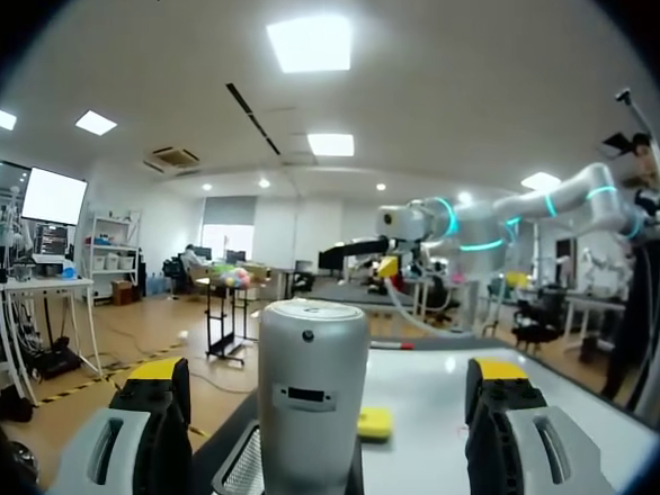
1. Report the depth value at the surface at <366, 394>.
Approximately 34.3cm.
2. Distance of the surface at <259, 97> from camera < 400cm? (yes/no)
Yes.
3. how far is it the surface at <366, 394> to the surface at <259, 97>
About 268.9cm apart.
